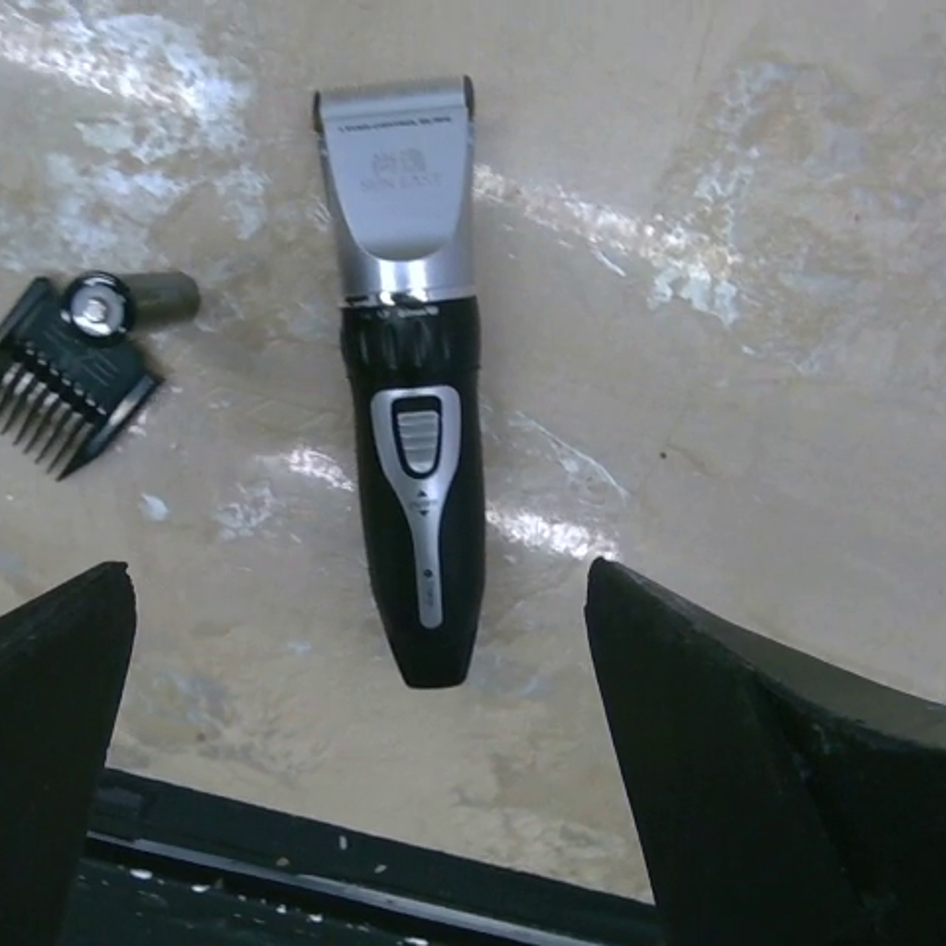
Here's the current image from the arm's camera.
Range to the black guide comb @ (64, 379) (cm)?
24.4 centimeters.
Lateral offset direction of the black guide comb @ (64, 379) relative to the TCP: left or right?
Left.
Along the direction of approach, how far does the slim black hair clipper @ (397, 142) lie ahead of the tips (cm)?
12.1 centimeters.
